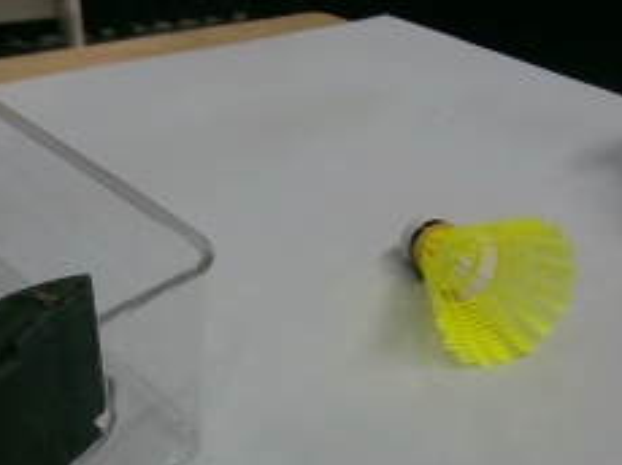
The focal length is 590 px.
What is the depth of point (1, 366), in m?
0.07
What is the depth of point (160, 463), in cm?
18.0
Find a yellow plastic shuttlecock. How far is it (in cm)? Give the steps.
Pixel: (496, 266)
Edge pixels: (428, 291), (569, 291)
Size in the image = 569 − 428 = 141 px
Actual size ≈ 5.9 cm
Depth = focal length × actual size ÷ size in the image = 590 × 5.9 ÷ 141 = 24.7 cm
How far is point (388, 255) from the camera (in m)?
0.30
